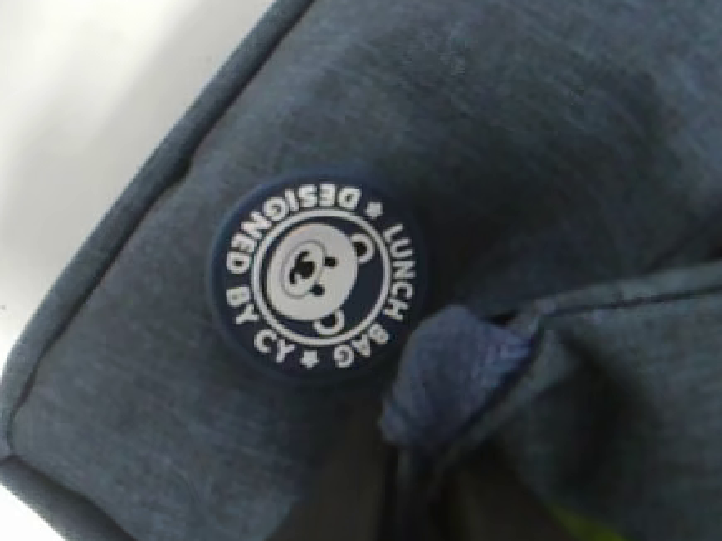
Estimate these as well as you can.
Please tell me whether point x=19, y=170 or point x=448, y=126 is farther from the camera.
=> point x=19, y=170
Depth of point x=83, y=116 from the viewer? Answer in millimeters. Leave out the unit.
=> 210
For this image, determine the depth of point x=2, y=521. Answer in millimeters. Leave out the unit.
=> 203
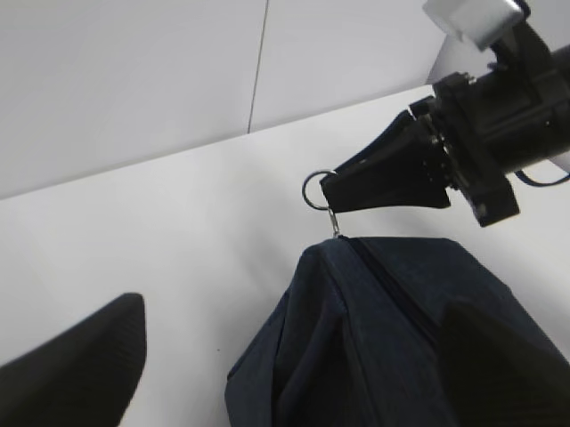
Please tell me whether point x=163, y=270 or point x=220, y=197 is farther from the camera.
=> point x=220, y=197
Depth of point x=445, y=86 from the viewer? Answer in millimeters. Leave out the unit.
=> 249
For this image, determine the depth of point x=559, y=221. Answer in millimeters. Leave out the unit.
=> 597
